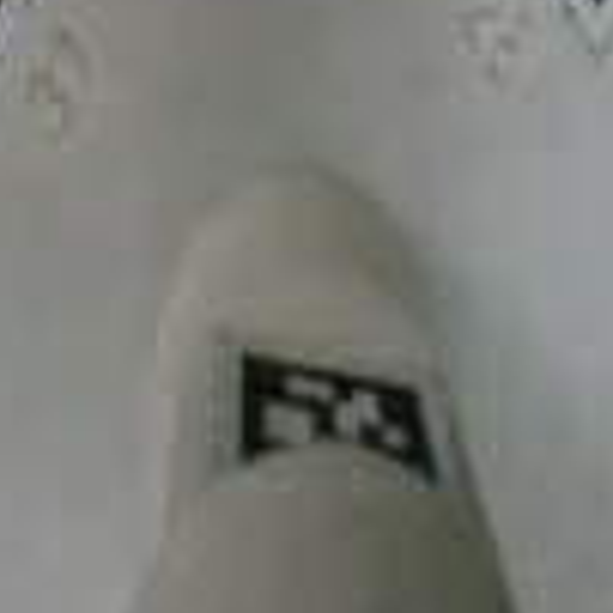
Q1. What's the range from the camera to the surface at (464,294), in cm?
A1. 14.4

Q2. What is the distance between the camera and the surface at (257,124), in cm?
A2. 13.6

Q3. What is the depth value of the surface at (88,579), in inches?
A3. 5.8

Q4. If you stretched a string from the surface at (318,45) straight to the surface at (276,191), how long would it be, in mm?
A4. 13

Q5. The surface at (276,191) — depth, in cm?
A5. 13.7

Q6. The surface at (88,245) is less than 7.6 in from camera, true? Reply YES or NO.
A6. YES

